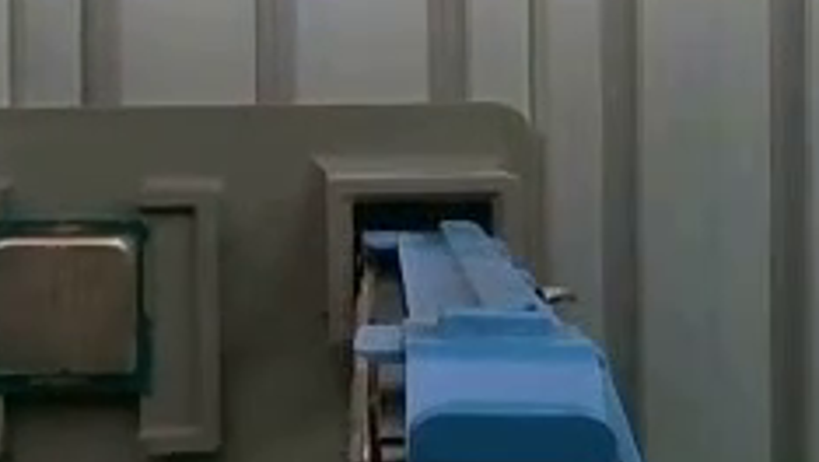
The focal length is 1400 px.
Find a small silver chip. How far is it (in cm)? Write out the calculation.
Location: (57, 281)
Endpoints: (63, 229), (63, 383)
Size in the image = 383 − 229 = 154 px
Real size ≈ 3.3 cm
Distance from the camera = focal length × real size ÷ size in the image = 1400 × 3.3 ÷ 154 = 30.0 cm
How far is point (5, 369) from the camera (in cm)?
29.9
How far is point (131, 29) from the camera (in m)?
0.320
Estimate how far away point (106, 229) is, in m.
0.302
